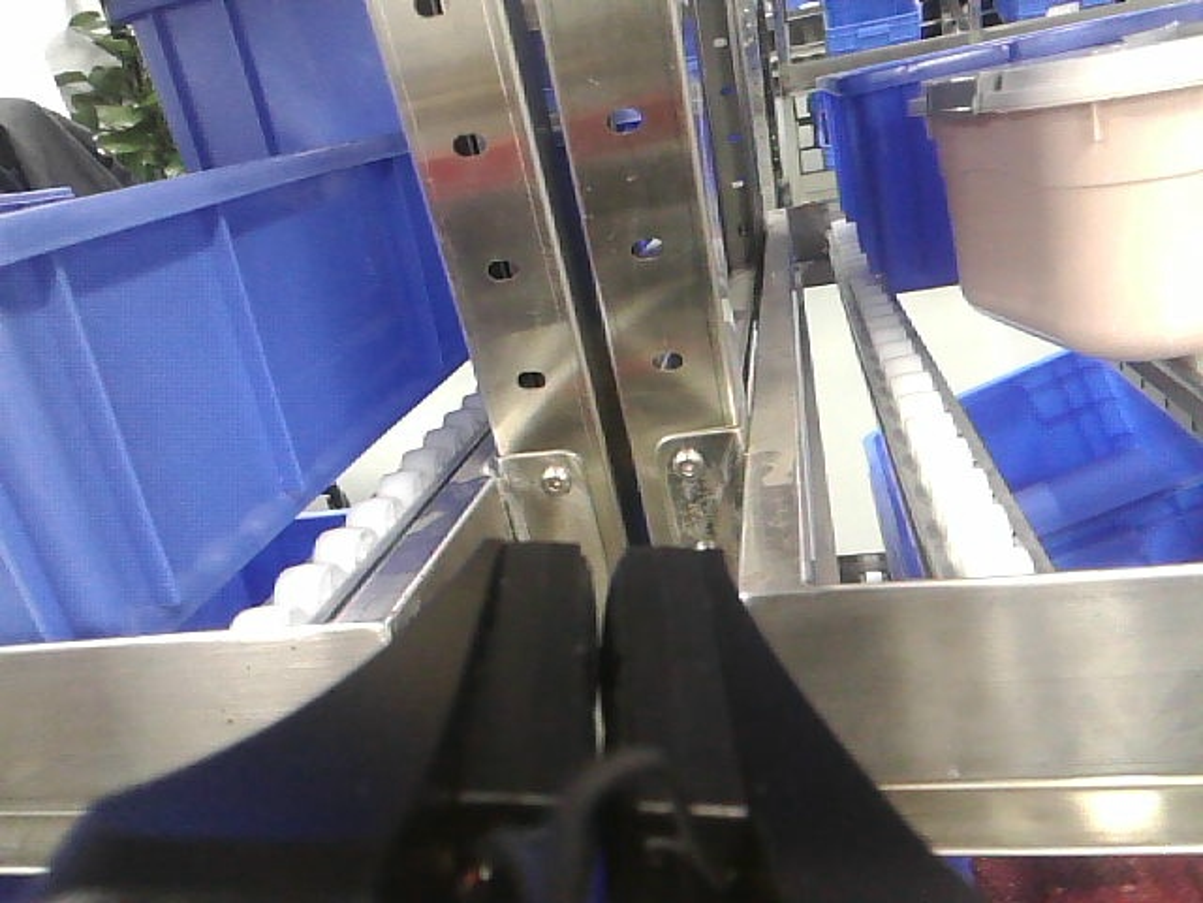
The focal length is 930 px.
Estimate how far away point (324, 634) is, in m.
0.315
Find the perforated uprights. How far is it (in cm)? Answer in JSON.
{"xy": [608, 237], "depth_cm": 36.0}
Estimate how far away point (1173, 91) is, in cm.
39.6
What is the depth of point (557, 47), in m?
0.329
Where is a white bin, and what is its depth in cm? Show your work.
Position in the image: (1081, 209)
Opposite edges: (1064, 55), (1064, 347)
Apparent size = 347 - 55 = 292 px
Actual size ~ 14.8 cm
Depth = focal length * actual size / apparent size = 930 * 14.8 / 292 = 47.1 cm
